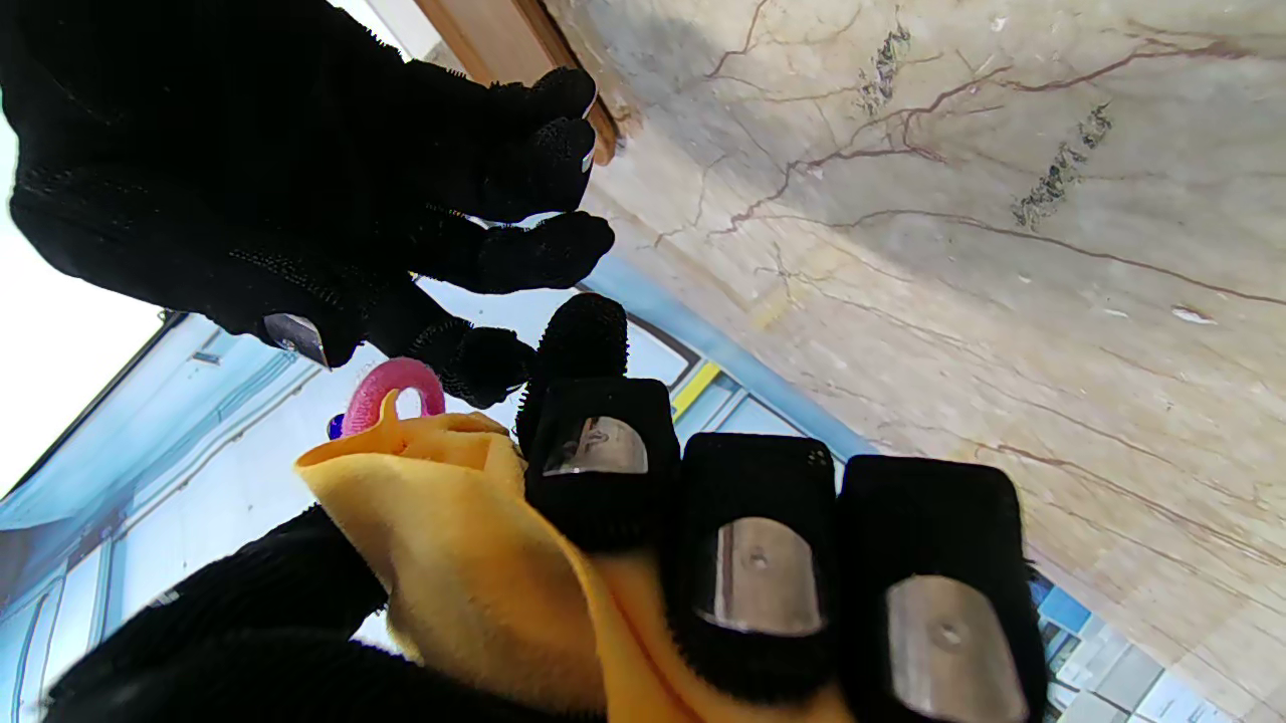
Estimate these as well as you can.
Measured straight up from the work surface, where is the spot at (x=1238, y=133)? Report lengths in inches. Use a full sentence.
Measured up from the work surface, the spot at (x=1238, y=133) is at 0.0 inches.
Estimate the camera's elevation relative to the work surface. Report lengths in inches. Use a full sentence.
The lens's height over the work surface is 4.7 inches.
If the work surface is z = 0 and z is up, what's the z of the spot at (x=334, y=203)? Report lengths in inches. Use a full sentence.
The spot at (x=334, y=203) is 5.5 inches above the work surface.
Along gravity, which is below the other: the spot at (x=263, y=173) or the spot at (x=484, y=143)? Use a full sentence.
Of the spot at (x=263, y=173) and the spot at (x=484, y=143), the spot at (x=484, y=143) is lower.
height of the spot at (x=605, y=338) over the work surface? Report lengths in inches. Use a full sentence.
The spot at (x=605, y=338) is 4.4 inches above the work surface.
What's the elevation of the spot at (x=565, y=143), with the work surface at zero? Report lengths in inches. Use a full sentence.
The spot at (x=565, y=143) is 3.2 inches above the work surface.
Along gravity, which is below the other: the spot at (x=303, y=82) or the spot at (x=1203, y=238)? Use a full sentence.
The one that's lower is the spot at (x=1203, y=238).
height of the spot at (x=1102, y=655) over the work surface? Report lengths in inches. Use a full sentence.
Relative to the work surface, the height of the spot at (x=1102, y=655) is 0.6 inches.
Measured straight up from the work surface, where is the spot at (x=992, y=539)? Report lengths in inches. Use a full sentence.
The spot at (x=992, y=539) is 3.7 inches above the work surface.
